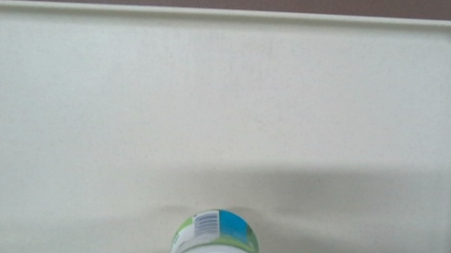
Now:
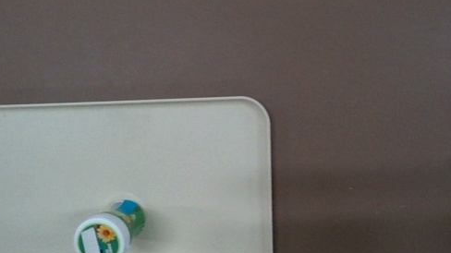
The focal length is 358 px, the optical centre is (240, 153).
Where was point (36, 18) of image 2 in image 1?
out of view
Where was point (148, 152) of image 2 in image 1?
[262, 117]
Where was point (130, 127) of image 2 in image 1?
[234, 69]
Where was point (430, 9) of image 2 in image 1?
out of view
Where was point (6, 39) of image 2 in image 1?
out of view
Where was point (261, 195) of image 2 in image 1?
out of view
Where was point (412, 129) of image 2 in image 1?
out of view
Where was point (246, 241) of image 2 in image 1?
out of view
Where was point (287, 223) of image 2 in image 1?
out of view
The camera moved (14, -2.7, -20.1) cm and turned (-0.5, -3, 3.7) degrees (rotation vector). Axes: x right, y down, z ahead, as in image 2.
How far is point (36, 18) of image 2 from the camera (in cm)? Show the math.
In image 1: out of view, so can't triangulate
Depth ~ 42.4 cm
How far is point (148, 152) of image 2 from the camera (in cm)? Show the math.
In image 1: (262, 117)
Lens distortion: small
Corrected for the turn = (262, 117) rotated by (0.5, 3, -3.7) degrees = (278, 112)
Shift in x = 278 - 148 = 130 px
Pixels from centre = 278 - 240 = 38 px
Depth = (focal length * move right - pixels from centre * move ahead) / shift = (358 * 14 - 38 * (-20.1)) / 130 = (5012 - (-763.8)) / 130 = 5775.8 / 130 = 44.4 cm
